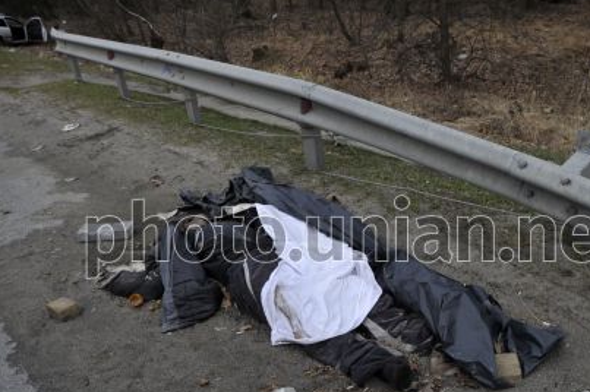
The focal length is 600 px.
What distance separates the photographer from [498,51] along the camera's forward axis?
14178mm

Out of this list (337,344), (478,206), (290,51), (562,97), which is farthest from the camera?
(290,51)

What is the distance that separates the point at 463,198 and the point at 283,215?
1507 mm

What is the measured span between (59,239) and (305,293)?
2.13m

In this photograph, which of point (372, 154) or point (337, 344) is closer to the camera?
point (337, 344)

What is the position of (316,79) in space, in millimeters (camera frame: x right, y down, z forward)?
(495, -2427, 12768)

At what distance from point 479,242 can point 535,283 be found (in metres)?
0.57

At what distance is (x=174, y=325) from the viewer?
3.04 meters

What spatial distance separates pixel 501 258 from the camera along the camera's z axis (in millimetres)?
3420

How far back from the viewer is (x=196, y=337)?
296 centimetres

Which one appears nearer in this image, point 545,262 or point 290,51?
point 545,262

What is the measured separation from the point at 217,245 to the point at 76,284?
0.89 metres

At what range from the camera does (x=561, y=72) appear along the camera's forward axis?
1325cm

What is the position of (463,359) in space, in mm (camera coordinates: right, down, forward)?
(725, 703, 2466)

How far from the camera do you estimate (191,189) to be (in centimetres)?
484

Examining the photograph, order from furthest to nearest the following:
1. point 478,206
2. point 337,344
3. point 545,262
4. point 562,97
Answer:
point 562,97, point 478,206, point 545,262, point 337,344

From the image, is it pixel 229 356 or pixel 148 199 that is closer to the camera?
pixel 229 356

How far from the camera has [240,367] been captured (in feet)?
8.83

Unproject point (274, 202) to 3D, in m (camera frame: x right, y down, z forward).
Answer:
(-0.12, 0.04, 3.67)

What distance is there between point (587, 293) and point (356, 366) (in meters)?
1.38

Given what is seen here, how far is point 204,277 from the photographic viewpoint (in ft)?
10.9

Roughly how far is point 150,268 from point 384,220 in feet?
5.07

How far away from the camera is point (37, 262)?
3942 millimetres
